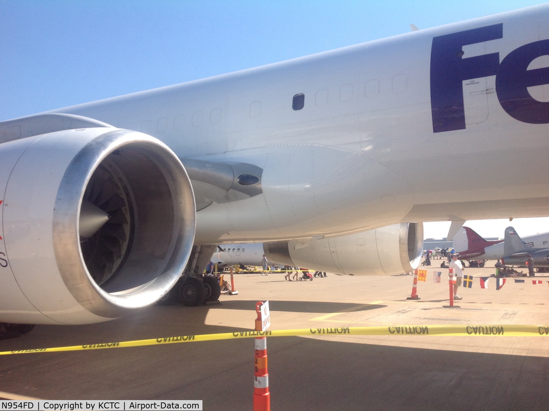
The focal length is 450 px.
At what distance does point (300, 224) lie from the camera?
226 inches

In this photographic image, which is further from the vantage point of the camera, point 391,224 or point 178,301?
point 178,301

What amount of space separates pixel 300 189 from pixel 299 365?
2050mm

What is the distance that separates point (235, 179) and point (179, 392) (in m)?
2.73

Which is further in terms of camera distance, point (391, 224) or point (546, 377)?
point (391, 224)

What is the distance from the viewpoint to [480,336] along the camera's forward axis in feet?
20.1

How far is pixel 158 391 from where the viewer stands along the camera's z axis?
392cm

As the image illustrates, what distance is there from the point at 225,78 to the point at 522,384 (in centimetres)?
537

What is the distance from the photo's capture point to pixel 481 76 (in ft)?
15.3

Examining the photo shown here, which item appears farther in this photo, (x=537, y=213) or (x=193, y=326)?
(x=193, y=326)

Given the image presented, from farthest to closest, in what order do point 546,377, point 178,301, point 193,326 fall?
point 178,301 > point 193,326 > point 546,377

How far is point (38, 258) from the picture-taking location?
3.36 m

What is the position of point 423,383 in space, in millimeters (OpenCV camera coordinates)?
(1362, 1622, 4067)

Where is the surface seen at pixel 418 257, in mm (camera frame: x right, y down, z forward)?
(2632, 957, 8142)

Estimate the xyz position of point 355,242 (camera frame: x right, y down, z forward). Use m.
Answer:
(1.38, 0.62, 7.59)

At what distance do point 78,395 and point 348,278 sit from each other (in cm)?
1850

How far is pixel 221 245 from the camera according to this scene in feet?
91.7

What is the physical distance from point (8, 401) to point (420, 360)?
3.99m

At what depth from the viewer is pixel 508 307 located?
919 centimetres

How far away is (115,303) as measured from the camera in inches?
139

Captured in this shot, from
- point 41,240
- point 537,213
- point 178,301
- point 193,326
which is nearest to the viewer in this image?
point 41,240

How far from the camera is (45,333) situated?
6826mm

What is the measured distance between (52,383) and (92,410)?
106 centimetres
